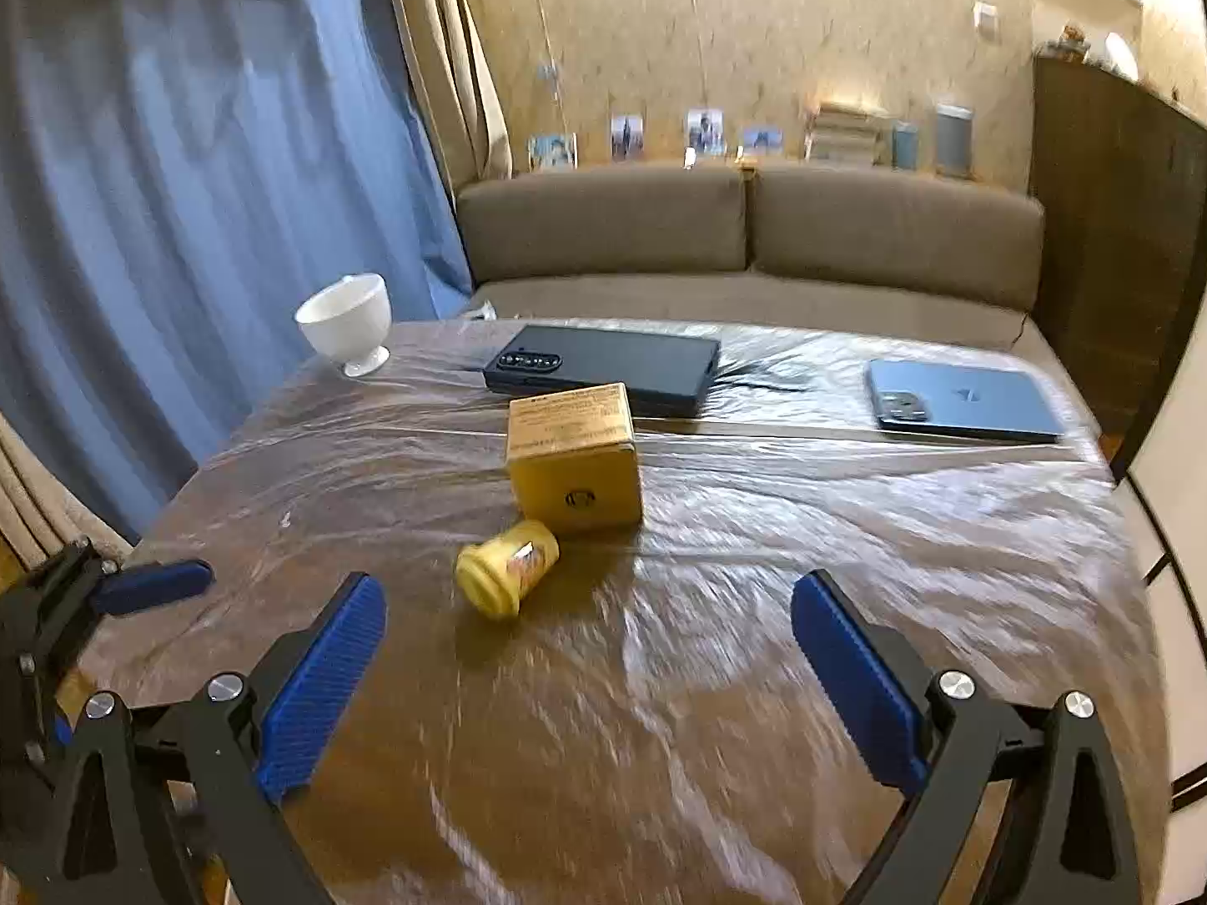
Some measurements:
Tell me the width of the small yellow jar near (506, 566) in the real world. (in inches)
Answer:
1.2 in
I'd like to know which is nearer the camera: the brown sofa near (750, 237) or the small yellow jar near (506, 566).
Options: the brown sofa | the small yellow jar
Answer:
the small yellow jar
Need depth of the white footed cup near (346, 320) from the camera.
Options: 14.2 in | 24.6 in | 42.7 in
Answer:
14.2 in
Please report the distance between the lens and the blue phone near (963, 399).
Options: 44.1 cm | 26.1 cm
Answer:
26.1 cm
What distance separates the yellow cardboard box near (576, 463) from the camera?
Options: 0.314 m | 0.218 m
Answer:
0.218 m
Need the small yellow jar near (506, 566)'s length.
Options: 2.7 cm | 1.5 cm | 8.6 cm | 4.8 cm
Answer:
4.8 cm
